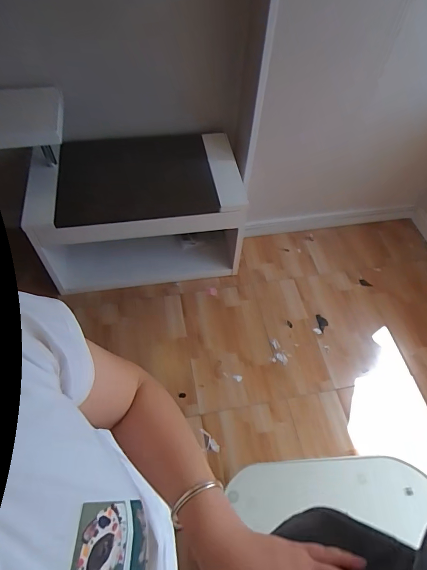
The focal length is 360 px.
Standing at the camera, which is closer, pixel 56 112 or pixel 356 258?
pixel 56 112

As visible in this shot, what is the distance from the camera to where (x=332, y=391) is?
4.867 feet

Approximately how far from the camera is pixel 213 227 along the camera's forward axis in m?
1.437

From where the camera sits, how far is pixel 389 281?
1760mm

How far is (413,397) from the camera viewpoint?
1487 mm

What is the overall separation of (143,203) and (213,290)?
49.9 centimetres

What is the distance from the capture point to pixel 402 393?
1.502 meters

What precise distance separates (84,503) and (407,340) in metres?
1.665

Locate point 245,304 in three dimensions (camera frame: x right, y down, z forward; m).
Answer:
(0.148, 0.088, 1.649)

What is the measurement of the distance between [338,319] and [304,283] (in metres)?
0.234

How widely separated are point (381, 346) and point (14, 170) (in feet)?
5.462

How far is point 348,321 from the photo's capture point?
165.8 cm

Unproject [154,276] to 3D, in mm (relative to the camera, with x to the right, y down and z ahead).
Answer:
(-290, -41, 1775)

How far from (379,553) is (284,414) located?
116.4 cm

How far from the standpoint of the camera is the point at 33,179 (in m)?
1.411

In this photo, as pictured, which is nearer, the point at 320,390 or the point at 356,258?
the point at 320,390

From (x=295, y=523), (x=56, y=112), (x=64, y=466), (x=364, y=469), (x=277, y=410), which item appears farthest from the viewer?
(x=277, y=410)

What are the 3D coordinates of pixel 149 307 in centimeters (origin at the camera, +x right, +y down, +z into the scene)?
(-29.5, 10.3, 166.1)

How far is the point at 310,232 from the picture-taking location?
189.2cm

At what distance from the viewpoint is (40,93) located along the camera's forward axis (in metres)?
1.246

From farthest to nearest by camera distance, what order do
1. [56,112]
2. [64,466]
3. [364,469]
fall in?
[56,112], [364,469], [64,466]

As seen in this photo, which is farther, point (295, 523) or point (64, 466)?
point (295, 523)

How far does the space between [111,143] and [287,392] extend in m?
1.263
